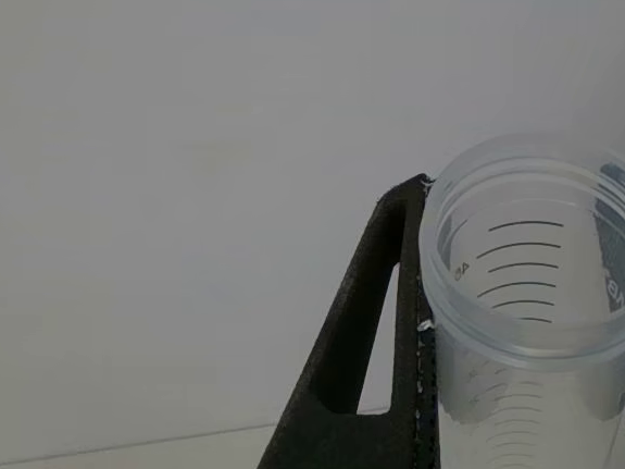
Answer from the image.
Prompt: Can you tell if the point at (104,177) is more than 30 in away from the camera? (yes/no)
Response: No

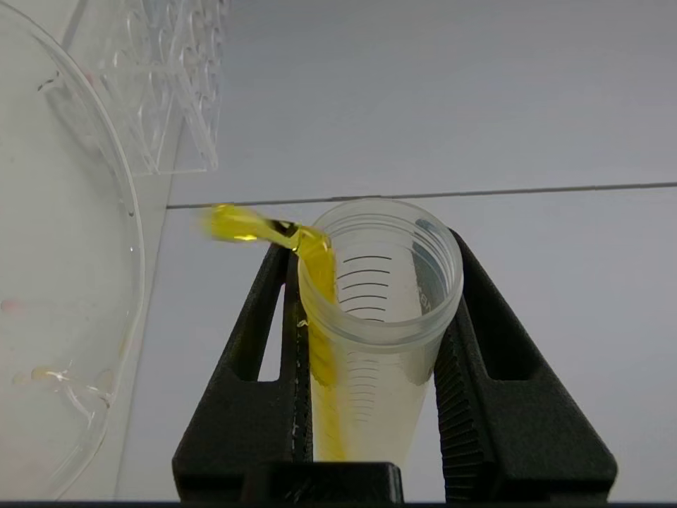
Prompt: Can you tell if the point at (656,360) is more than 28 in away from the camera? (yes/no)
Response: No

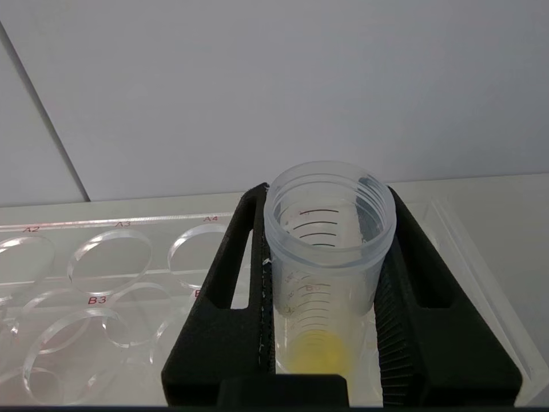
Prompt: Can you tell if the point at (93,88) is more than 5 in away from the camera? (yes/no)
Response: Yes

